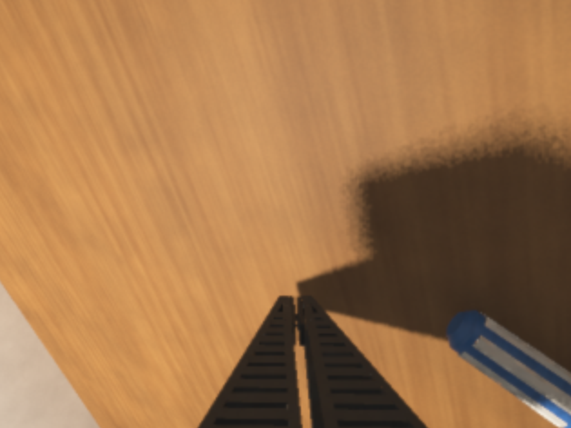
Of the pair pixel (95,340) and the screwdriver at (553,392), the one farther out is pixel (95,340).
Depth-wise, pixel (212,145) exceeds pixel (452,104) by 5 centimeters.
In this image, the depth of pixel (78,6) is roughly 14 centimeters.
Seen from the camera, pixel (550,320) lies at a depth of 12 centimeters.
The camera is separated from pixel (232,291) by 19 centimeters.
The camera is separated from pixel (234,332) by 21 centimeters.
